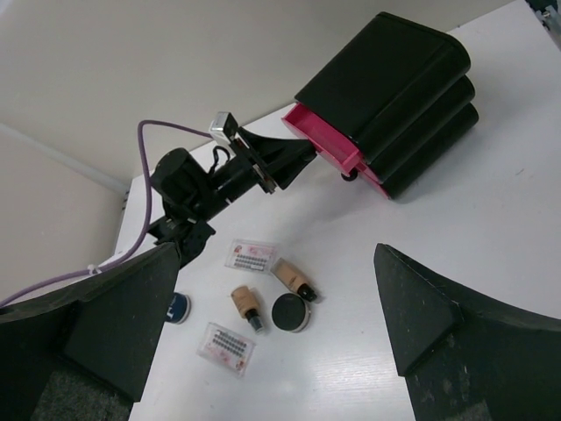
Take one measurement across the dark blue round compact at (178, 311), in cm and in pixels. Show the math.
Real size: about 6.1 cm
Edge pixels: (174, 324), (184, 295)
Size in the image = sqrt((184 - 174)^2 + (324 - 295)^2) = 31 px
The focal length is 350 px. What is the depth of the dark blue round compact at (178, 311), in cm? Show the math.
Depth = focal length * real size / size in the image = 350 * 6.1 / 31 = 68.9 cm
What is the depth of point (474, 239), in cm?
50.1
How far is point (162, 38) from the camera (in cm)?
70.0
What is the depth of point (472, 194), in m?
0.531
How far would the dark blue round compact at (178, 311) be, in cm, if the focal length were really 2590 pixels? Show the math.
Depth = focal length * real size / size in the image = 2590 * 6.1 / 31 = 509.6 cm
